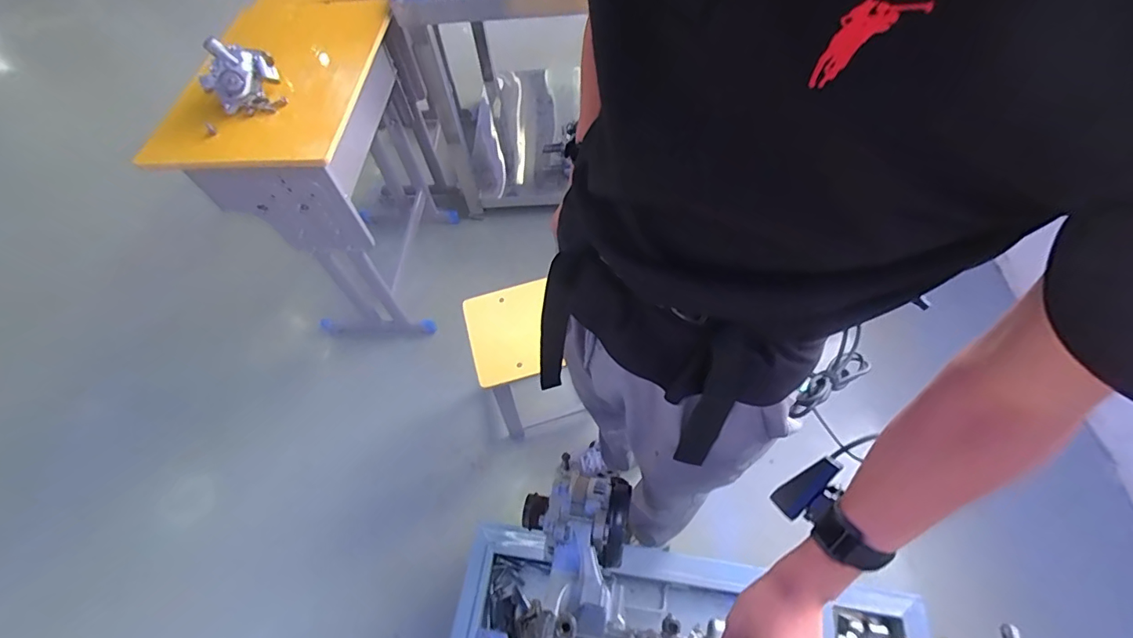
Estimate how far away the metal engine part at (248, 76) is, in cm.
100.6
